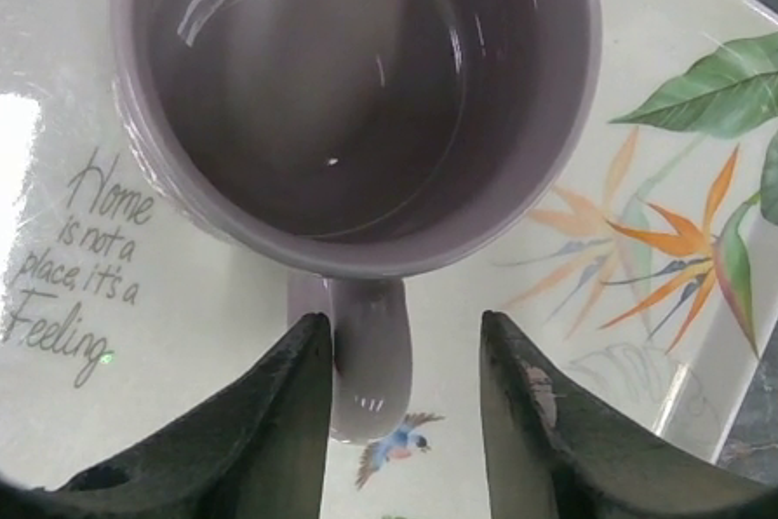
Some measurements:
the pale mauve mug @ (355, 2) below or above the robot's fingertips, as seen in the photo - above
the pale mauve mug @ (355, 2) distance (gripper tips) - 9.1 centimeters
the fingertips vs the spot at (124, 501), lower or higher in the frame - higher
